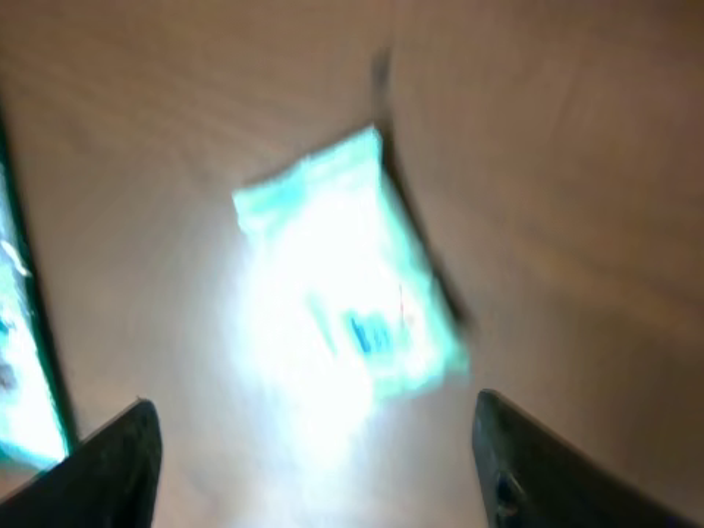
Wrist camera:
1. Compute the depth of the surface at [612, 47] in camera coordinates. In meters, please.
The surface at [612, 47] sits about 0.215 m away.
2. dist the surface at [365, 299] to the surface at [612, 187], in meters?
I get 0.134 m.
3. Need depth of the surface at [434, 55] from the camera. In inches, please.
8.9 in from the camera.
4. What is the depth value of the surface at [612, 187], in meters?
Somewhere near 0.234 m.
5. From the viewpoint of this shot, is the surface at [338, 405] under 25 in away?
Yes
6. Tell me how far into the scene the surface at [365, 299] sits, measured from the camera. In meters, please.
It's about 0.275 m away.
